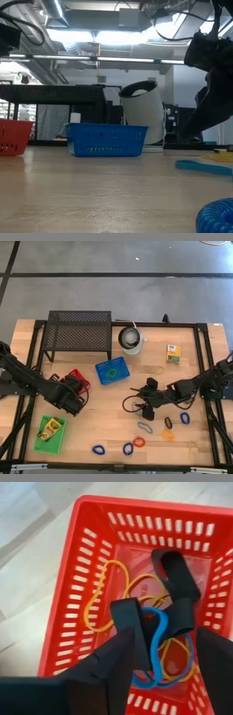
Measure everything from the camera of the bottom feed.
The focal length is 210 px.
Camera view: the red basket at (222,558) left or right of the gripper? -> Right!
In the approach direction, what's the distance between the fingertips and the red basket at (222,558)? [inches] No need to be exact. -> Roughly 2 in ahead of the tips.
